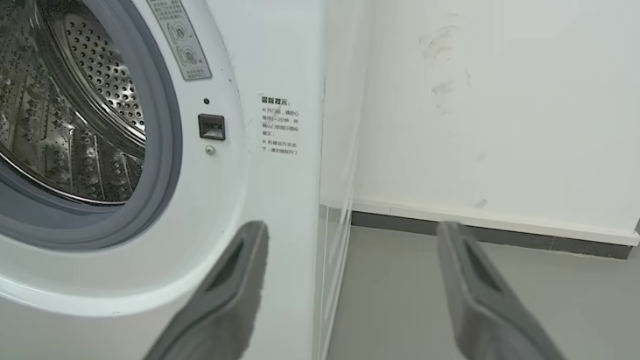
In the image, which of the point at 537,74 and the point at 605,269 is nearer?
the point at 537,74

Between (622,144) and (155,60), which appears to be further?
(622,144)

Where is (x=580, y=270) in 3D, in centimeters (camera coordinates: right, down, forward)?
(61.1, 21.1, 96.4)

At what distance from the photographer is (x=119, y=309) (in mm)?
499

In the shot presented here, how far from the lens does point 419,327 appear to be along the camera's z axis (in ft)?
2.638

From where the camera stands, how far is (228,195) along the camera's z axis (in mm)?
410

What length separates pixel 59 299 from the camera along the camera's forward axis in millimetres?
522

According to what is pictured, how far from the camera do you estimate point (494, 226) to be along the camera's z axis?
101.6 centimetres

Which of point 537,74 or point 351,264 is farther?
point 351,264

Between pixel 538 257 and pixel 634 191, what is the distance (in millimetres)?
258

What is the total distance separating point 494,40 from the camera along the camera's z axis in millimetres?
847

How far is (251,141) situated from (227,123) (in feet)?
0.113

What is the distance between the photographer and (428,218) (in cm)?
104.5

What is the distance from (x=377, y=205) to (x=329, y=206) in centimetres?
63.1

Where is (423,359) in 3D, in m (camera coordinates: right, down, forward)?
(0.183, 0.318, 0.736)

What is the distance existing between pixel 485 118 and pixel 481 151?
75 millimetres

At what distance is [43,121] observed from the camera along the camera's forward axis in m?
0.745

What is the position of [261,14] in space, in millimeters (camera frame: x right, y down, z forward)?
(-41, -115, 312)

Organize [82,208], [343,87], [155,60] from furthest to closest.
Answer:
[82,208] > [343,87] > [155,60]

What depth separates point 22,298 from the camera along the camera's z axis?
52.2 centimetres

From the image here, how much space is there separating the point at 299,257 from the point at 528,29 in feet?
2.286

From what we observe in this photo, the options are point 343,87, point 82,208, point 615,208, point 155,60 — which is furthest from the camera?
point 615,208

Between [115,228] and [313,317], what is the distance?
22.7 cm
